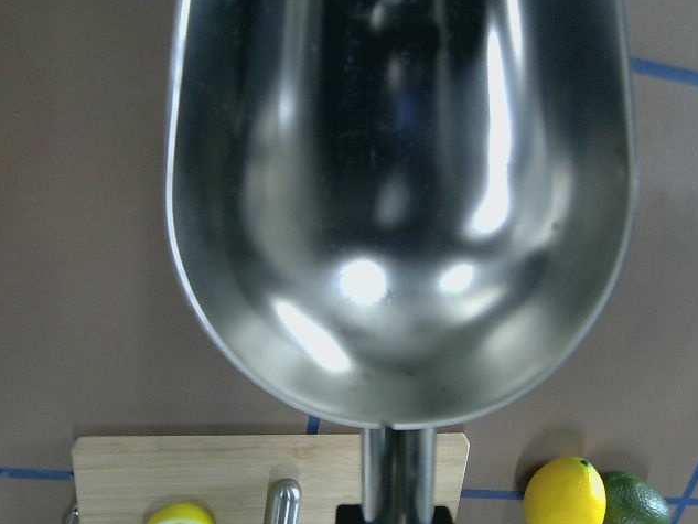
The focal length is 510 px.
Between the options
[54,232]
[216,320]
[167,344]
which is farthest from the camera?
[167,344]

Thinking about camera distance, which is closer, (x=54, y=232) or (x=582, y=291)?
(x=582, y=291)

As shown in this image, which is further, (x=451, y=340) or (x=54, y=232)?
(x=54, y=232)

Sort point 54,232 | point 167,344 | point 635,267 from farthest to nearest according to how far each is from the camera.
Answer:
point 635,267, point 167,344, point 54,232

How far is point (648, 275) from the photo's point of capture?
429 mm

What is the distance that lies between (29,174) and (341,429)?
1.010ft

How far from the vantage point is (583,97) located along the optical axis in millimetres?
142

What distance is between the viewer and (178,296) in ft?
1.26

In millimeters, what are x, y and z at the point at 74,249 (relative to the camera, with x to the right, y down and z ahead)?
(-195, -9, 363)

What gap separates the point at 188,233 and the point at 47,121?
0.890ft

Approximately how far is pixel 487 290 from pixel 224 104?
0.287 ft

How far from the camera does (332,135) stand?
0.14 meters

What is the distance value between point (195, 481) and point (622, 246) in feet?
1.31

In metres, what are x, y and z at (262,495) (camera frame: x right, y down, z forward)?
(-0.074, 0.201, 0.439)

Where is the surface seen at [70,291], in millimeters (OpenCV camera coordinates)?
(-204, 22, 373)

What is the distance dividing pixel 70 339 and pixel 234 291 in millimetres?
320

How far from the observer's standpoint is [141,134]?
0.34m

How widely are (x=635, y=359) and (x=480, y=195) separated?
1.320 feet

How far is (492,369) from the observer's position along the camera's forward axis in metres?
0.12

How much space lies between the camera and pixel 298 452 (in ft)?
1.41

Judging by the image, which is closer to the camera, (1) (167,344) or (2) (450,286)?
(2) (450,286)

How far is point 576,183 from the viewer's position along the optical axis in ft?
0.46

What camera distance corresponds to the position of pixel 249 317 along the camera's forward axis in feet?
0.41
